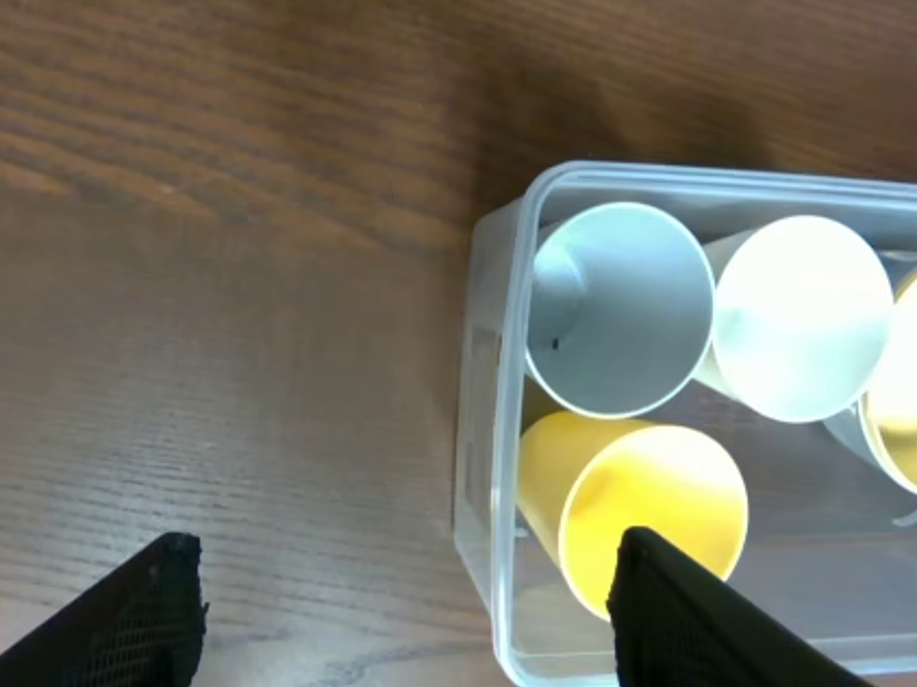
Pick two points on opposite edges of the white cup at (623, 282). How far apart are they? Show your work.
Physical span: about 8.1 cm
Endpoints: (612, 416), (630, 203)
Apparent span = sqrt((630 - 612)^2 + (416 - 203)^2) = 214 px
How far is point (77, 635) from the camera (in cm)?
6.5
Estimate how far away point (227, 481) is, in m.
0.319
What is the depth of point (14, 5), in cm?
28.9
